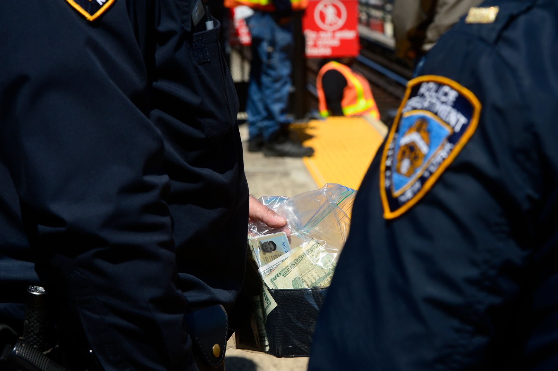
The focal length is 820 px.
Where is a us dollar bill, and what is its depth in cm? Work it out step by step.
Pixel: (303, 269)
Opposite edges: (265, 282), (332, 258)
Span in pixels = sqrt((332 - 265)^2 + (282 - 258)^2) = 71 px
True span ≈ 9.6 cm
Distance = focal length * true span / span in pixels = 820 * 9.6 / 71 = 110.9 cm
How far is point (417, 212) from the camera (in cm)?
80.2
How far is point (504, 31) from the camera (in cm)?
79.8
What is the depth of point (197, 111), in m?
0.950
